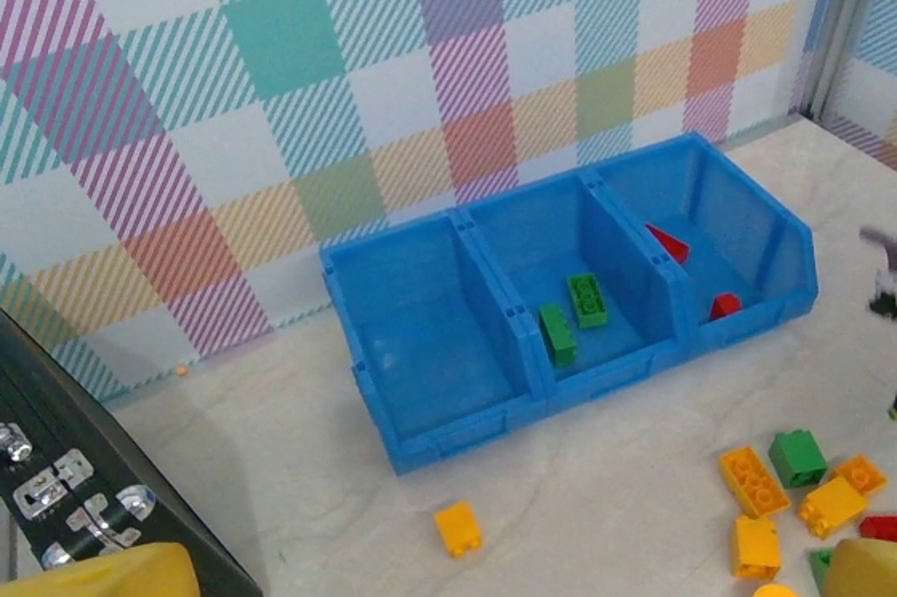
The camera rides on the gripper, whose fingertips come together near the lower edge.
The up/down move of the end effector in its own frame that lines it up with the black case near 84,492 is 0.174 meters down.
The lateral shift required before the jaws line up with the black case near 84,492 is 0.252 meters to the left.
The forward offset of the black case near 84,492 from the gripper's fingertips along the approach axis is 0.228 meters.
